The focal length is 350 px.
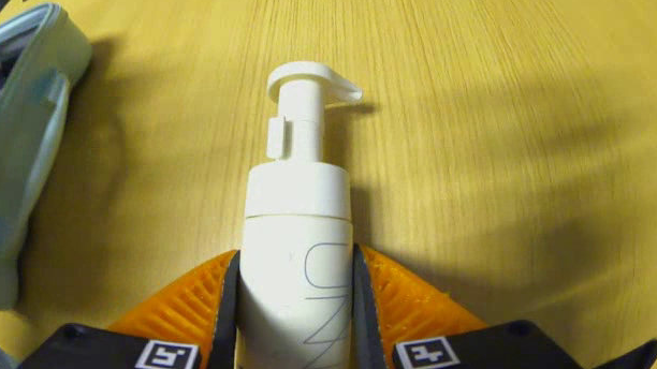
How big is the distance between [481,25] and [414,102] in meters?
0.09

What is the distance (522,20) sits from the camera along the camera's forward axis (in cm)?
19.9

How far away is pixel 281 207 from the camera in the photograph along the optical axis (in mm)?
127

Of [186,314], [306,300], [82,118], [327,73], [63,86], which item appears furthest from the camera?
[82,118]

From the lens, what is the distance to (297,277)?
120mm

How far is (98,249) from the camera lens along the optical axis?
7.78 inches

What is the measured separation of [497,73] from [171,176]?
0.22 m

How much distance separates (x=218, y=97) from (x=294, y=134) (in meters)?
0.12

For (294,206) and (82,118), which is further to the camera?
(82,118)

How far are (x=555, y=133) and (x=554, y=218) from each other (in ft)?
0.18

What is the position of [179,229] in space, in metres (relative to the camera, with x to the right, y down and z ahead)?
(-0.088, 0.034, 0.194)

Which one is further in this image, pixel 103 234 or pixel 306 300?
pixel 103 234

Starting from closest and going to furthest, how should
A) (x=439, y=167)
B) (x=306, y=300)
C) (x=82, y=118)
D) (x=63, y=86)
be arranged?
(x=306, y=300), (x=439, y=167), (x=63, y=86), (x=82, y=118)

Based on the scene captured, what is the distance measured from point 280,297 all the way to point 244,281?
0.02 meters

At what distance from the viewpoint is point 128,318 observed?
0.09 metres

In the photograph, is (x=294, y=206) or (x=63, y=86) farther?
(x=63, y=86)

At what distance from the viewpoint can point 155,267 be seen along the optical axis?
18.8 centimetres

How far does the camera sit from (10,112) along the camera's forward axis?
17.1 centimetres

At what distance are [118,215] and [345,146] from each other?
0.16m

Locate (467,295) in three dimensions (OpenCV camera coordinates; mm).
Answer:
(69, 65, 155)

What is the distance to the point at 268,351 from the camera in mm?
113

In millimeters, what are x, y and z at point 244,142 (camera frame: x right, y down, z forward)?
(-52, -29, 207)

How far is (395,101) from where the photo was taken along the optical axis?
0.645ft
